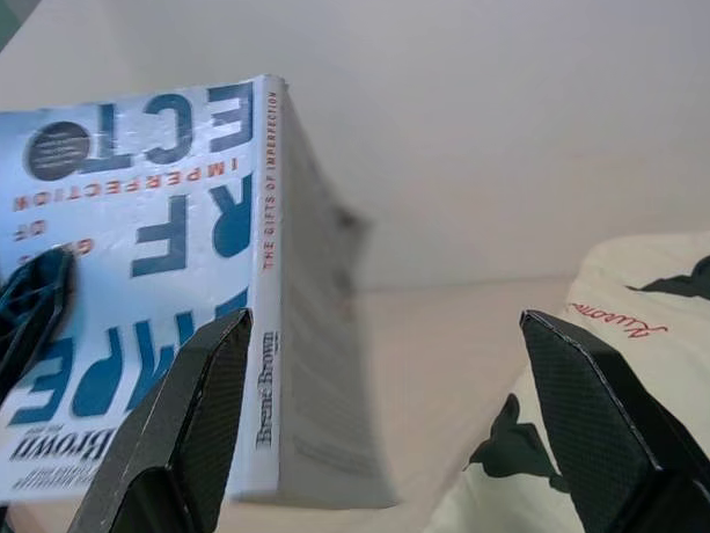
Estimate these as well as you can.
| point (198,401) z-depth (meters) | 0.08 |
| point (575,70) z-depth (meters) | 0.81 |
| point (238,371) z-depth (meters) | 0.10 |
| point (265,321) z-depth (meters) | 0.17 |
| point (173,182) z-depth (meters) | 0.21 |
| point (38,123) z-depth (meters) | 0.21 |
